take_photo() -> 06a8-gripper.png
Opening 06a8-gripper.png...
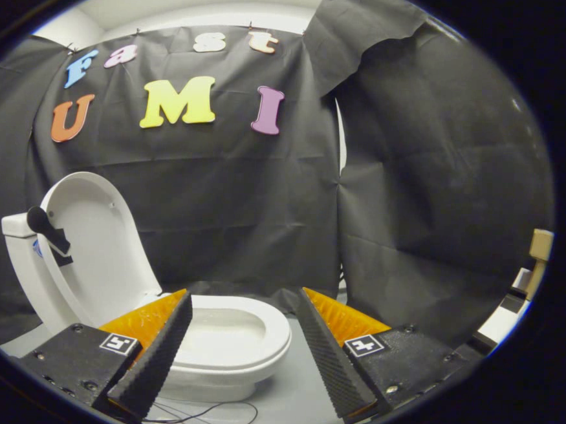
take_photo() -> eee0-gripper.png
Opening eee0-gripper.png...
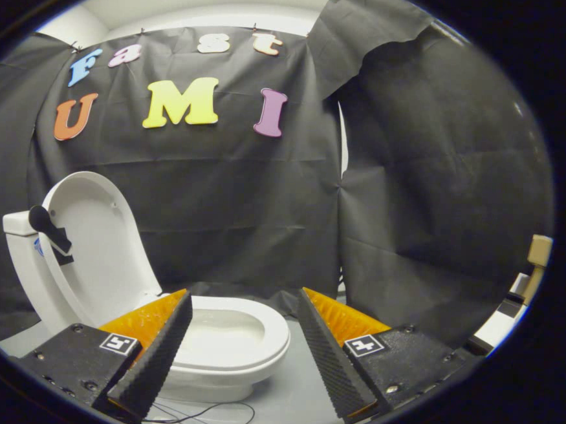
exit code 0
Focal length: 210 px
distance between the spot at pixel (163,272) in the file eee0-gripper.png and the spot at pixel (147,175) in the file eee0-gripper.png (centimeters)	63.8
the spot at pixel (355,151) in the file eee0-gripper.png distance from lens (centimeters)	87.5
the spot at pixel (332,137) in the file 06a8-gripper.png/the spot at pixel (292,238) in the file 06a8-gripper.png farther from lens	spot at pixel (292,238) in the file 06a8-gripper.png
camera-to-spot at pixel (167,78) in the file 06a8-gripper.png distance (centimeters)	74.4
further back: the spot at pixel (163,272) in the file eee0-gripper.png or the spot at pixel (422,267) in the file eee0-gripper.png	spot at pixel (163,272) in the file eee0-gripper.png
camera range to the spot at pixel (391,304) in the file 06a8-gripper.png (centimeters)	60.9
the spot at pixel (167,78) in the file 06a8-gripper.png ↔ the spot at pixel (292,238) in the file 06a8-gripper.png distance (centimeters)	122.2
